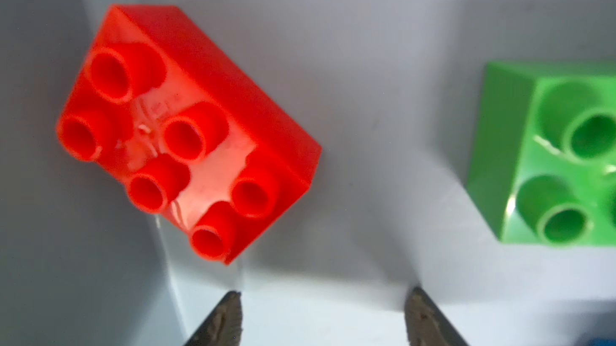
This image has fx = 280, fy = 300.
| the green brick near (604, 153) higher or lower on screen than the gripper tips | higher |
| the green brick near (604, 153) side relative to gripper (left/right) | right |
